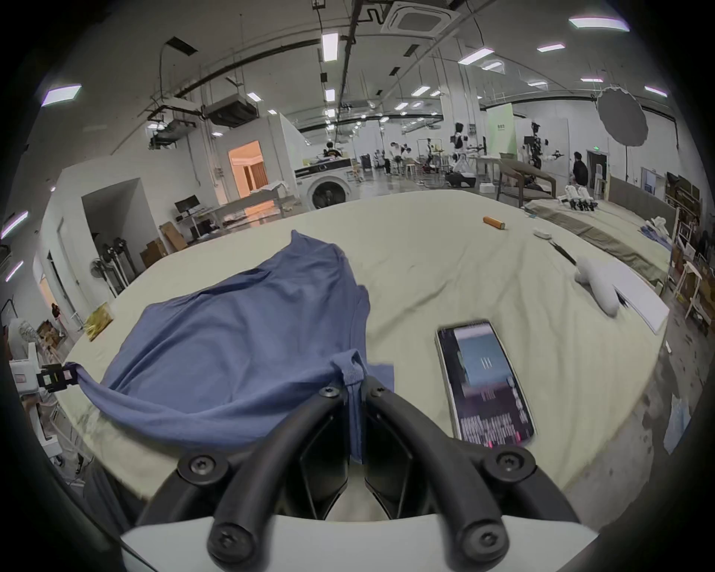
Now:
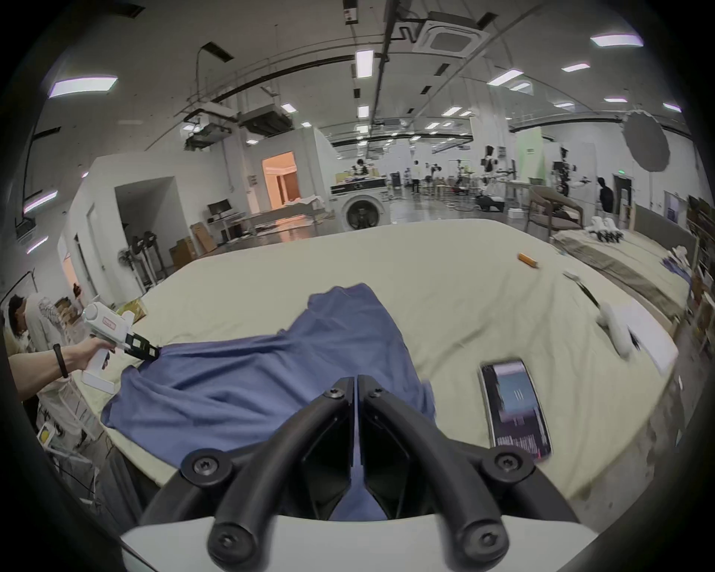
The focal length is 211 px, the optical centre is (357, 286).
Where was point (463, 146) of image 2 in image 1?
[434, 125]
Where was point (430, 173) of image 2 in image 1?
[400, 153]
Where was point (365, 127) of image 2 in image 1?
[333, 111]
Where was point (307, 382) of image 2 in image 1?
[245, 360]
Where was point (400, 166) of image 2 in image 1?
[369, 148]
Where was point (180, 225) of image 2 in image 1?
[149, 227]
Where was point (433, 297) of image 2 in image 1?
[387, 263]
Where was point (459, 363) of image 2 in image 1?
[412, 329]
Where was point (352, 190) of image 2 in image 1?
[317, 172]
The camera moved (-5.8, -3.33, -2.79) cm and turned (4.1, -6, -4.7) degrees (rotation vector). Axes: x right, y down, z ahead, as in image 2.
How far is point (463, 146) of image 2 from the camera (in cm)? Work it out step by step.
Same point in image 1: (434, 125)
Lens distortion: too large to triangulate
Estimated depth ≈ 644.9 cm
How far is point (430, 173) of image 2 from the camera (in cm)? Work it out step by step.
Same point in image 1: (400, 153)
Lens distortion: too large to triangulate
Estimated depth ≈ 696.0 cm
